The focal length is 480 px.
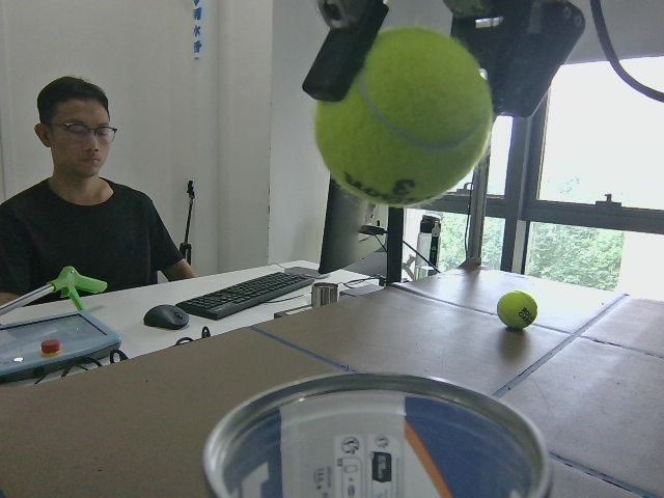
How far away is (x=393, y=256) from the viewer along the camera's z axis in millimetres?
1275

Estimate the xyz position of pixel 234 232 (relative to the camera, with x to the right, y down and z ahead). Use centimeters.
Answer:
(-52.3, -10.1, 258.8)

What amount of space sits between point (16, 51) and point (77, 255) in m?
1.332

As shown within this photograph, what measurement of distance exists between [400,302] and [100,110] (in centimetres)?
97.7

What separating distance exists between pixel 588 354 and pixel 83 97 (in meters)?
1.326

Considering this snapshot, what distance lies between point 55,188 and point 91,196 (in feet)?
0.312

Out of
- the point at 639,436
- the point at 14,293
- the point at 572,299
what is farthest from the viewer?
the point at 14,293

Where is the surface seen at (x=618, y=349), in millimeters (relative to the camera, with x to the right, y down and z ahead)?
(461, 157, 775)

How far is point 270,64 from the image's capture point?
229.8cm

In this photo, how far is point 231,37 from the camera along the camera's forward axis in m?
2.409

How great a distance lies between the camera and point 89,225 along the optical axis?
139.8 centimetres

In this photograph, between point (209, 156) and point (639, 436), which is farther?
point (209, 156)

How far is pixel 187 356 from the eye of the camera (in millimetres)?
681

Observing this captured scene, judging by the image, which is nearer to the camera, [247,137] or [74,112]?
[74,112]

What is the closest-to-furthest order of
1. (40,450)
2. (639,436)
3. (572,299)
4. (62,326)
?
(40,450) < (639,436) < (62,326) < (572,299)

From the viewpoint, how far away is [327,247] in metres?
1.052

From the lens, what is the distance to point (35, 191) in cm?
135.1

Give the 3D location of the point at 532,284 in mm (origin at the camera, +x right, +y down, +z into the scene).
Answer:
(495, 82, 1195)

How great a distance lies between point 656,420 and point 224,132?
7.683 feet

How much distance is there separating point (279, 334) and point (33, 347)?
18.07 inches

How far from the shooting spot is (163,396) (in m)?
0.564

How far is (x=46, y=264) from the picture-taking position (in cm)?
130.9

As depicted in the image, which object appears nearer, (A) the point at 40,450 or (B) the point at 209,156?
(A) the point at 40,450
